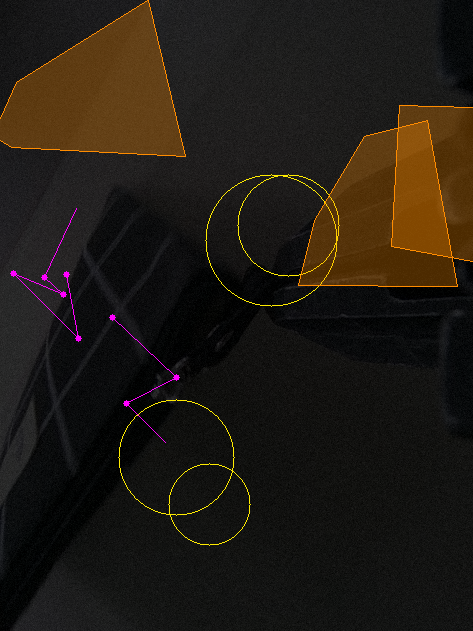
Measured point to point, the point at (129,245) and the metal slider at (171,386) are 6.4 cm apart.
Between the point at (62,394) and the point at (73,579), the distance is 14.8 cm.
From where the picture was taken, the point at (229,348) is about 10.1 cm away.
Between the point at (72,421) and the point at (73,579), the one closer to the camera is the point at (72,421).
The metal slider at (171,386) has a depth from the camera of 10.4 cm.
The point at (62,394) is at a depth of 13.5 cm.
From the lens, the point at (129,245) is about 14.3 cm away.
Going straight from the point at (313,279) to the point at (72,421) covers 9.2 cm.
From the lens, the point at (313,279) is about 7.2 cm away.
